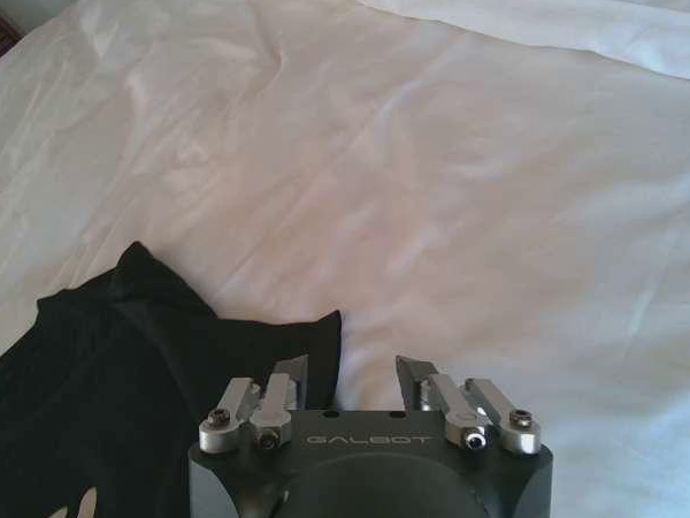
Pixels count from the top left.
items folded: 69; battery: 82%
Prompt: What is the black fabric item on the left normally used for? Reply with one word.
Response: Wearing

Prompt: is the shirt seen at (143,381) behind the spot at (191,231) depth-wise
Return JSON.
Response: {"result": false}

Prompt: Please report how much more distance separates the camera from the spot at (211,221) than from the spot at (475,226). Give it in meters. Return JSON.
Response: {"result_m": 0.119}

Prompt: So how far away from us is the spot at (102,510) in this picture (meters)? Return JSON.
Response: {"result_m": 0.267}

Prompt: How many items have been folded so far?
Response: 69 items

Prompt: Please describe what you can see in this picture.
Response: My gripper is over a wrinkled pale sheet, with a black piece of clothing lying at the lower left.

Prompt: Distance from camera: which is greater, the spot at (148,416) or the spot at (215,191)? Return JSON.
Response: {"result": "spot at (215,191)"}

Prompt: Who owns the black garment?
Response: I can't tell who owns it from the photo.

